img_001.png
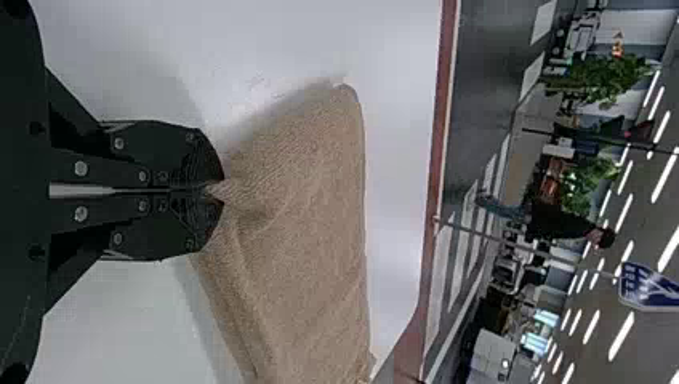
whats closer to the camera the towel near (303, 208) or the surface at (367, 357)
That would be the towel near (303, 208).

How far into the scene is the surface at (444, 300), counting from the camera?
The surface at (444, 300) sits about 501 centimeters away.

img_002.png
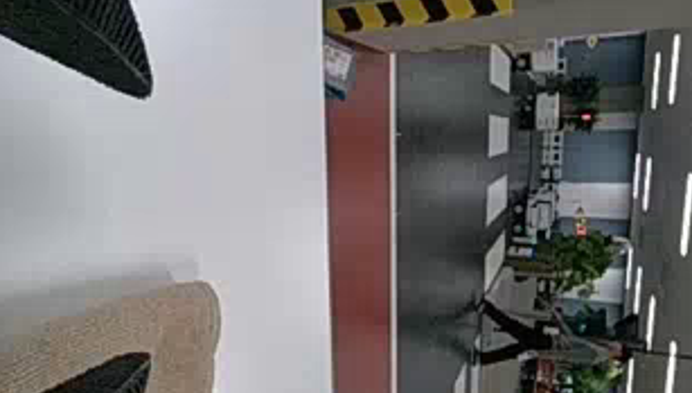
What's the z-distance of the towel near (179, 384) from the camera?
Approximately 31 centimeters.

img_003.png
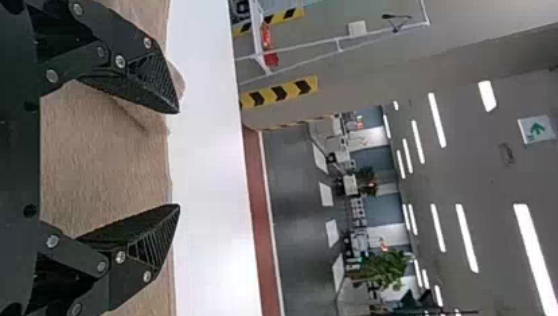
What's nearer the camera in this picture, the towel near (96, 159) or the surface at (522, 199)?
The towel near (96, 159) is closest.

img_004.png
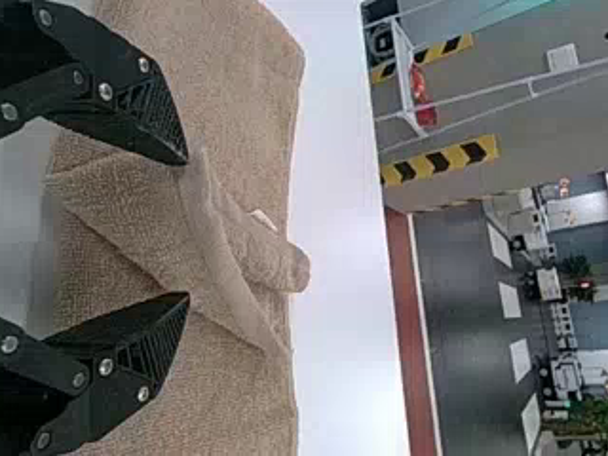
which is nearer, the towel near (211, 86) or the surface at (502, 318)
The towel near (211, 86) is closest.

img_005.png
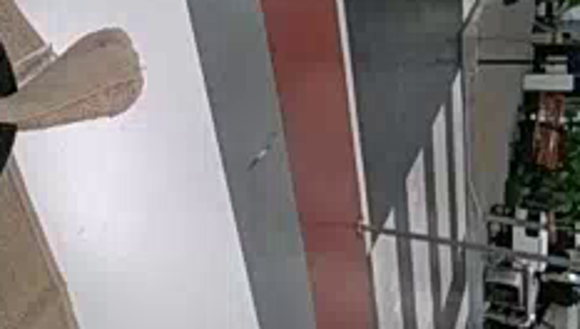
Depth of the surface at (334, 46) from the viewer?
318 centimeters from the camera.

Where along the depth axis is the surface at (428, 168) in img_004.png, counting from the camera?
It's 220 centimeters away.

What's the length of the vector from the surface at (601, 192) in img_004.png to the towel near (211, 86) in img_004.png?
That's roughly 1583 centimeters.

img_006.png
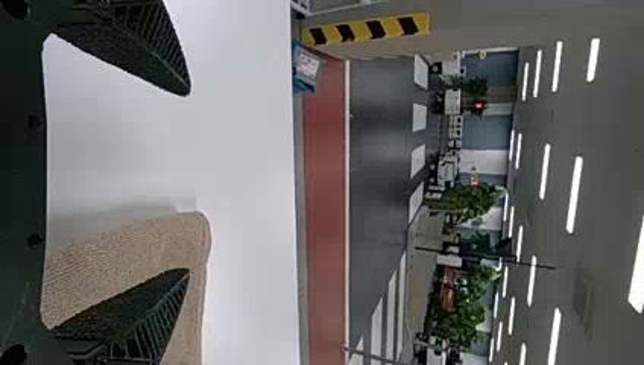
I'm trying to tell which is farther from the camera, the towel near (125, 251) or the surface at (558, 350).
The surface at (558, 350) is further away.

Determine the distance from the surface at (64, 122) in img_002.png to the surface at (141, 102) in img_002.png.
5 centimeters

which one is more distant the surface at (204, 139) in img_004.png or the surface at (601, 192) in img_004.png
The surface at (601, 192) in img_004.png is more distant.

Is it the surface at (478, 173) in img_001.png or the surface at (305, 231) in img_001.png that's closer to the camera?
The nearer one is the surface at (305, 231) in img_001.png.

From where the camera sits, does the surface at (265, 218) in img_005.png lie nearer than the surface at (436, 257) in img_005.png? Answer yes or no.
yes

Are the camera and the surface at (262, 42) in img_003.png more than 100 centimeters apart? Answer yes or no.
yes

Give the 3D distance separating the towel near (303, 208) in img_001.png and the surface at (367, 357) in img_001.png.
30 centimeters or so.

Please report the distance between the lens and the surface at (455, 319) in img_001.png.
The camera is 626 centimeters from the surface at (455, 319) in img_001.png.

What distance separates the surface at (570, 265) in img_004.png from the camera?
It's 1303 centimeters away.

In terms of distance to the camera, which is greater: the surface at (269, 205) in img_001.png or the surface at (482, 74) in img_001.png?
Farther: the surface at (482, 74) in img_001.png

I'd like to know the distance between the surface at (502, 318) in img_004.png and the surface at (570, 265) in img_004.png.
It comes to 933 centimeters.

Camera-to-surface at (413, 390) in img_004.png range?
Roughly 270 centimeters from the viewpoint.

